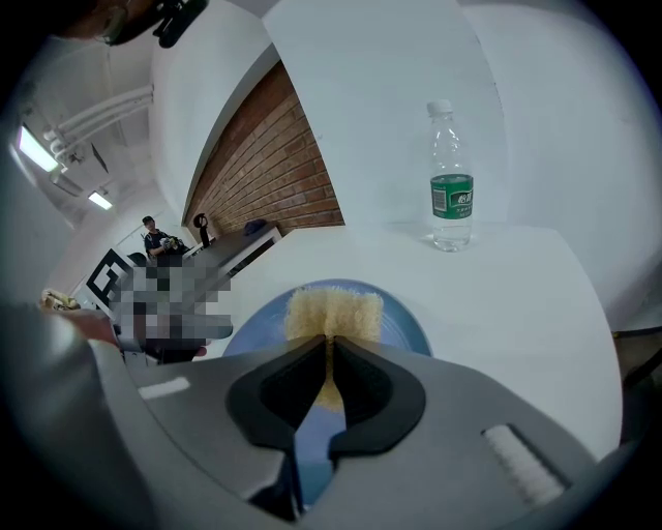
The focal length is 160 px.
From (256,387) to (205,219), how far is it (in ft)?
7.613

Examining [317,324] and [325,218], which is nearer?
[317,324]

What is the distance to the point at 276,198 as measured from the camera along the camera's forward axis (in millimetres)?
862

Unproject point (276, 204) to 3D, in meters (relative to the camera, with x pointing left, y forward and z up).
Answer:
(0.332, 0.897, 0.325)

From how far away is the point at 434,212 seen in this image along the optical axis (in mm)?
215

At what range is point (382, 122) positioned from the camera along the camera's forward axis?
252 millimetres

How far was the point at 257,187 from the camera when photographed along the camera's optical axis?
0.898 metres

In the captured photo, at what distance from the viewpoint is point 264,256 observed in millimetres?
511

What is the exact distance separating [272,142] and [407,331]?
87.7cm

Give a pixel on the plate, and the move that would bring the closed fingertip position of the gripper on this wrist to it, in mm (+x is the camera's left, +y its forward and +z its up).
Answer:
(409,329), offset (-83, 29, -17)

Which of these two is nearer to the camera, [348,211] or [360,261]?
[360,261]

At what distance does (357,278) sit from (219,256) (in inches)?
37.34

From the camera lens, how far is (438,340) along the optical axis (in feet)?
0.457

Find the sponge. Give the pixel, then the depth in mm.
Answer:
(333, 314), 112 mm

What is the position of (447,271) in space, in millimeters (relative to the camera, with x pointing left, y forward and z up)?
(-176, 204, -21)

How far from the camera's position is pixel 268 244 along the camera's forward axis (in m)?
1.052

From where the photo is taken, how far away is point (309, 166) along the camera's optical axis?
622 mm

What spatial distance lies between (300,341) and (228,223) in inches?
72.86

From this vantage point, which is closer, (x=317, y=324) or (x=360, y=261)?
(x=317, y=324)
